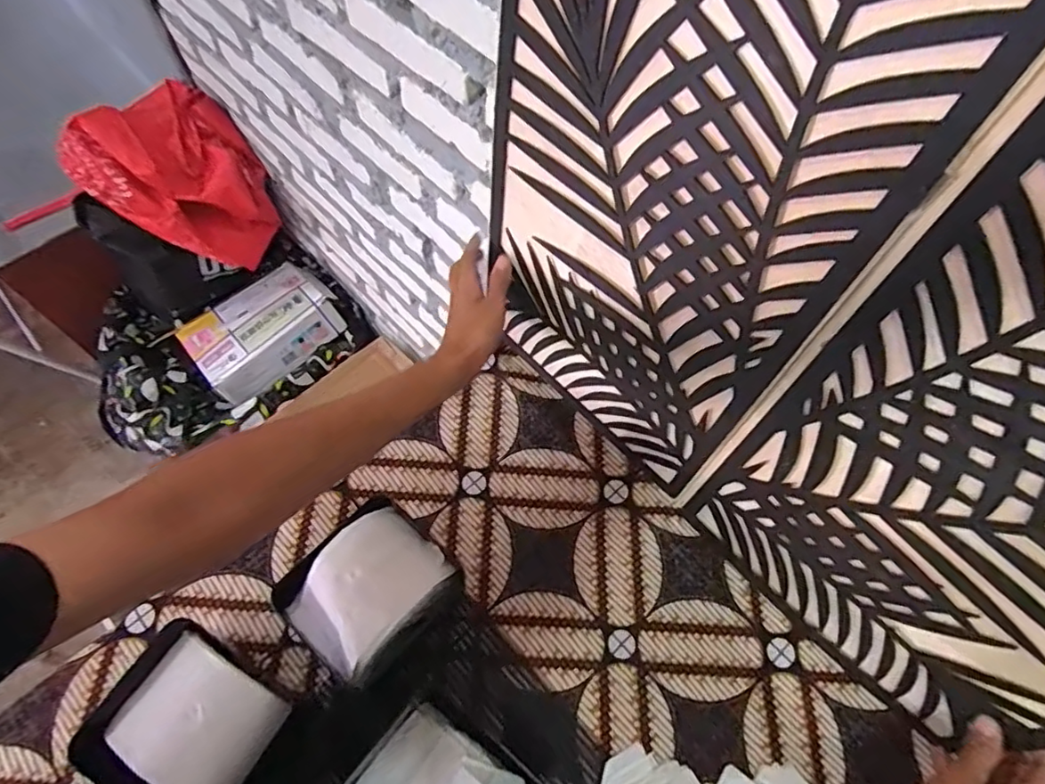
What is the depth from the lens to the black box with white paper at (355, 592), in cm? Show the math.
Edges: (310, 649), (429, 539)
Physical size parallel to the image plane ≈ 14.5 cm
Size in the image = √((429 − 310)² + (649 − 539)²) = 162 px
Focal length ≈ 600 px
Distance = focal length × physical size ÷ size in the image = 600 × 14.5 ÷ 162 = 53.7 cm
